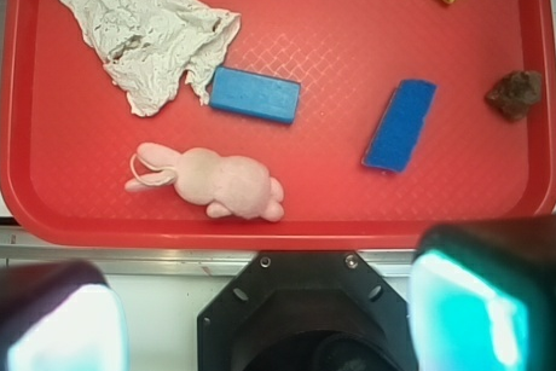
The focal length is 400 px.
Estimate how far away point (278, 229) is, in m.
0.281
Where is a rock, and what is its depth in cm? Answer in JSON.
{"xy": [515, 94], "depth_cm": 27.3}
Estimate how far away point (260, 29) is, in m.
0.298
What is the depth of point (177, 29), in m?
0.290
